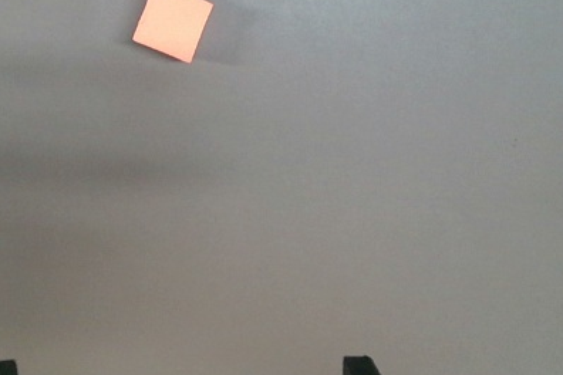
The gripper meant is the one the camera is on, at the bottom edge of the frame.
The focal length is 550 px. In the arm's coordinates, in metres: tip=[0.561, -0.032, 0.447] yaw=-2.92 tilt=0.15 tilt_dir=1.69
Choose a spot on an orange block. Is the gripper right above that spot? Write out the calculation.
Orange block: at (172, 22)
Spot straight below the gripper: (210, 112)
Offset right in the picture ≈ -0.034 m
Offset up in the picture ≈ 0.097 m
Picture right, in the arm's axes = (cos(yaw), sin(yaw)) = (cos(-2.92), sin(-2.92)) = (-0.976, -0.220)
Picture up, in the arm's axes = (-sin(yaw), cos(yaw)) = (0.220, -0.976)
Move = offset right * picture right + offset up * picture up = -0.034 * (-0.976, -0.220) + 0.097 * (0.220, -0.976) = (0.055, -0.087) m
New position = tip + move = (0.561, -0.032) + (0.055, -0.087) = (0.616, -0.119) m
Distance to move = sqrt(0.055^2 + (-0.087)^2) = 0.103 m
Lined up (within 0.02 m)? 0.103 >= 0.02, so no
